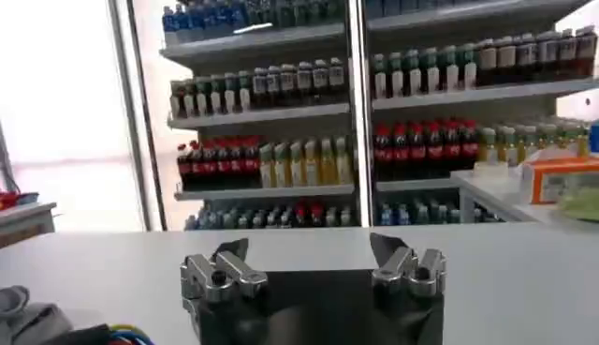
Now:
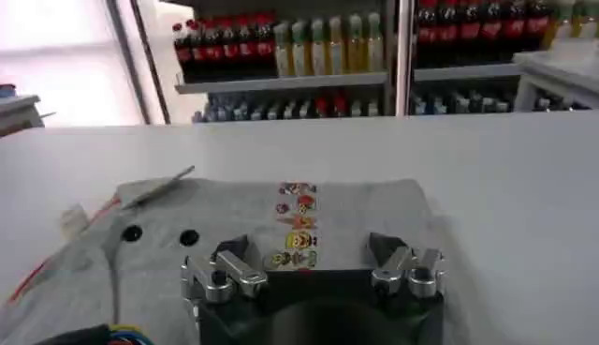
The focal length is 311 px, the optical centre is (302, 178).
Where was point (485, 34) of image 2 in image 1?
[430, 155]
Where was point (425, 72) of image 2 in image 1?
[386, 184]
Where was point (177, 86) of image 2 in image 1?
[176, 194]
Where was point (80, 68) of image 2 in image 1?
[95, 175]
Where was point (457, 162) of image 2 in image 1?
[355, 265]
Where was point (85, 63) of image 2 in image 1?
[101, 171]
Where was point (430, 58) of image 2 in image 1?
[388, 174]
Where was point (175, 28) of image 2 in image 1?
[180, 148]
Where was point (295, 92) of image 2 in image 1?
[278, 199]
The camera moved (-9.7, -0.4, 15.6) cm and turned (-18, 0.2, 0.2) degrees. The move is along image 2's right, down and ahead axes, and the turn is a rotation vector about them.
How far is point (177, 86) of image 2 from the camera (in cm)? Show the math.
In image 1: (176, 194)
Lens distortion: small
Corrected for the turn = (176, 194) rotated by (18, -0.2, -0.2) degrees = (170, 95)
Shift in y = 95 - 86 = 9 px, too small to triangulate
Depth: about 134.5 cm
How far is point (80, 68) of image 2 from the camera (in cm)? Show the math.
In image 1: (95, 175)
Lens distortion: small
Corrected for the turn = (95, 175) rotated by (18, -0.2, -0.2) degrees = (82, 74)
Shift in y = 74 - 68 = 6 px, too small to triangulate
Depth: about 206.2 cm
